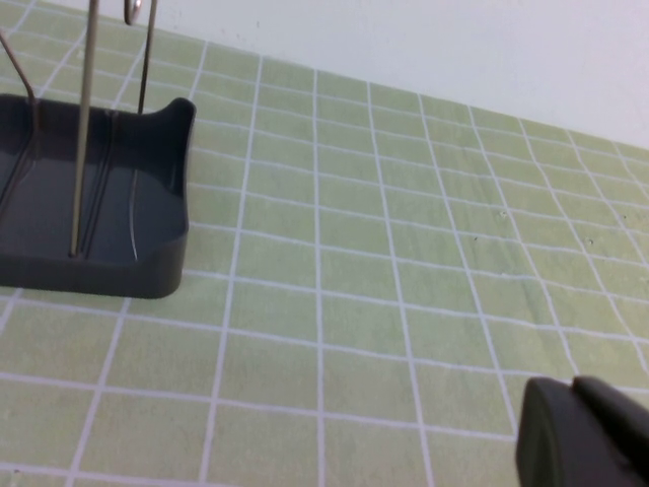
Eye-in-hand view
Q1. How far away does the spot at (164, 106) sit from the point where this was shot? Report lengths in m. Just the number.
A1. 0.48

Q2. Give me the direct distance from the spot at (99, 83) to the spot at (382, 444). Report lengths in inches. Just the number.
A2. 14

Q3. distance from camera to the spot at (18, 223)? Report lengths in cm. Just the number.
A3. 35

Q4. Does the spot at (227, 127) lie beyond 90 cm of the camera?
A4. No.

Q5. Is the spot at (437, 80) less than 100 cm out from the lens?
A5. Yes.

